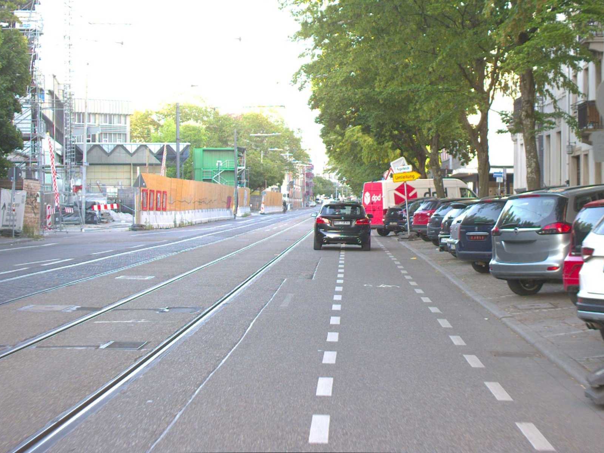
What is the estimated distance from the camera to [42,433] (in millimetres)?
7949

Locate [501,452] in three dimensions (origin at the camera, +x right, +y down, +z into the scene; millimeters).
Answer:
(1205, 1356, 7828)

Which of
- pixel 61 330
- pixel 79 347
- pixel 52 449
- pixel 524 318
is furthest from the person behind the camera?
pixel 524 318

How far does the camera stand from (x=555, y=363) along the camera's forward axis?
488 inches

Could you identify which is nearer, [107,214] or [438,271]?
[438,271]

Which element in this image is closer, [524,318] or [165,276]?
[524,318]

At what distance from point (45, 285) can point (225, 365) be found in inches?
399

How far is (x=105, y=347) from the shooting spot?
41.2 ft

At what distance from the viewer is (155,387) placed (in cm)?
993

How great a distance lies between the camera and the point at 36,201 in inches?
2223

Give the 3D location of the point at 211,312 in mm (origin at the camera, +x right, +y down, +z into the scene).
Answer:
(-1161, 1105, 16687)

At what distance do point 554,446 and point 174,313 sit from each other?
8.82 m

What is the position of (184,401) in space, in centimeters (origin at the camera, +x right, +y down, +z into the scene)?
(-86, 127, 944)

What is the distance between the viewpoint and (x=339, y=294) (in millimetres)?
20110

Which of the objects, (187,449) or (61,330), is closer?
(187,449)

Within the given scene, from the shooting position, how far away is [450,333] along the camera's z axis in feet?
48.2

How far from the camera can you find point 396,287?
21.7 meters

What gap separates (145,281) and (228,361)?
10.9 meters

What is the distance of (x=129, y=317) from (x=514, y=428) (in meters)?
7.93

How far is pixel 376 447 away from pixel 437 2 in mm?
29642

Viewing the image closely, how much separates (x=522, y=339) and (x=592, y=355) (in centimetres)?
187

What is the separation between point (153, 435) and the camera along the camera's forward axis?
8.08 metres

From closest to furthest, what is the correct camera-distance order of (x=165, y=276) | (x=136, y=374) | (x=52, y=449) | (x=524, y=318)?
1. (x=52, y=449)
2. (x=136, y=374)
3. (x=524, y=318)
4. (x=165, y=276)
